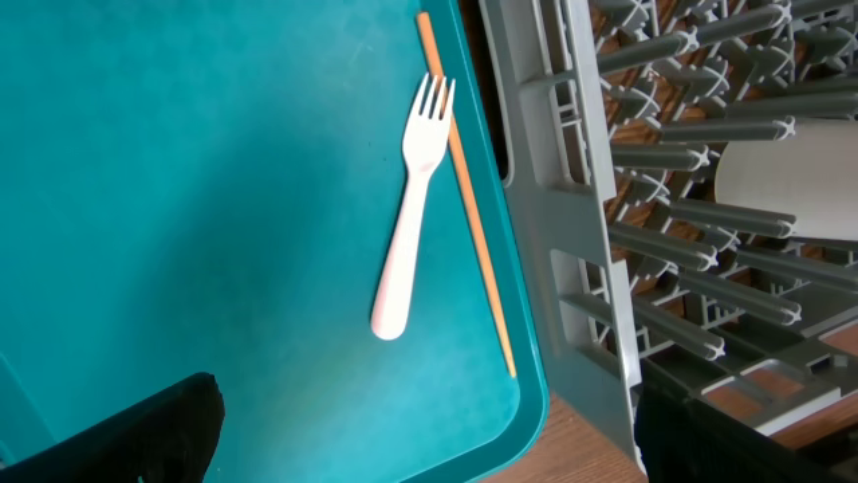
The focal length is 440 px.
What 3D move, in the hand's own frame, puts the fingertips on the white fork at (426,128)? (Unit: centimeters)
Left: 0.2 centimeters, up: 2.0 centimeters and forward: 18.6 centimeters

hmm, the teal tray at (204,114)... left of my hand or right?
Left

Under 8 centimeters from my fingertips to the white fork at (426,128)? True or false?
False

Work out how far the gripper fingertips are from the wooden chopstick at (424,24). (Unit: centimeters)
21.4 centimeters

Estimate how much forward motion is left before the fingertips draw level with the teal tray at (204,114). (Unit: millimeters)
165 millimeters

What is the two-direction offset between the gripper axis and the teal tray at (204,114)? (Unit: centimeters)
Left: 11.9 centimeters and up: 3.2 centimeters

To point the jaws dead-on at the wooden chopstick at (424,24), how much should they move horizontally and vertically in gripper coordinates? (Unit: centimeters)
Left: 0.3 centimeters and up: 7.5 centimeters

